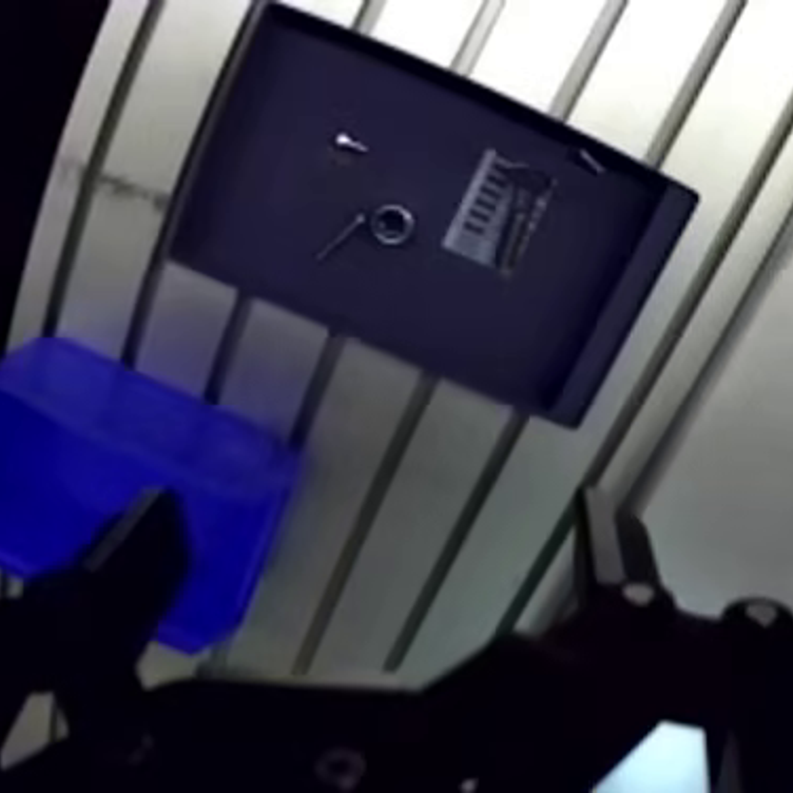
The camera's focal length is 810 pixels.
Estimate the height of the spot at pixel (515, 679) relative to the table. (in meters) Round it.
0.30
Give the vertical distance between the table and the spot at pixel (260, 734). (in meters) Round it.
0.30
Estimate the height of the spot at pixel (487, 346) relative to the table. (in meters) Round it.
0.00
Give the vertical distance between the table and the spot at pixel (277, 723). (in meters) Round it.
0.30
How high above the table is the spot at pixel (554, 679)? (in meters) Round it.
0.30
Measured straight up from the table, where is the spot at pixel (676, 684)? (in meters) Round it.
0.28
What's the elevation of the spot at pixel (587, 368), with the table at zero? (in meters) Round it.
0.02
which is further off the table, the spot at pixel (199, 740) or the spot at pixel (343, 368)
spot at pixel (199, 740)
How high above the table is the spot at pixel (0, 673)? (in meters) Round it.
0.28
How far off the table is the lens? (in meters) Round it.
0.37
